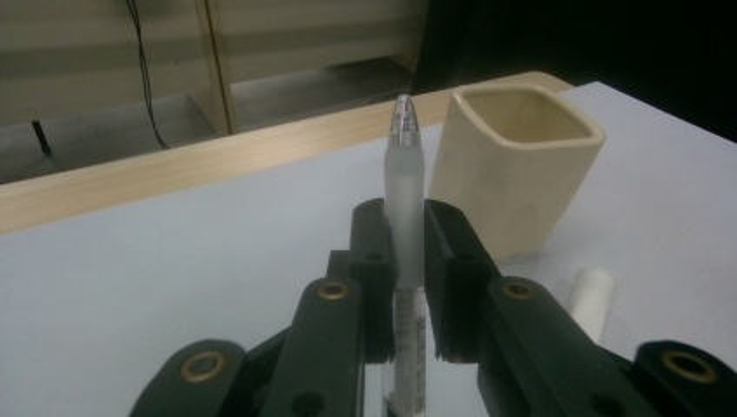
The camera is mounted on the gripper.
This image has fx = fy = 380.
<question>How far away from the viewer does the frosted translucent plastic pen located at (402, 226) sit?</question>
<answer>around 8.6 centimeters</answer>
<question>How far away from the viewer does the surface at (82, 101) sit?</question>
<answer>around 113.2 centimeters</answer>
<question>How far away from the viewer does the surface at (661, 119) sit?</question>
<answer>around 49.4 centimeters</answer>
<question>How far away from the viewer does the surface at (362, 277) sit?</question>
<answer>around 7.6 centimeters</answer>
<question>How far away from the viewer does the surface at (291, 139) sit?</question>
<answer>around 42.4 centimeters</answer>
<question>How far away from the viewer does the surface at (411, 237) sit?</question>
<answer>around 8.6 centimeters</answer>
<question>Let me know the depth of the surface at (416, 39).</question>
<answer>around 177.1 centimeters</answer>
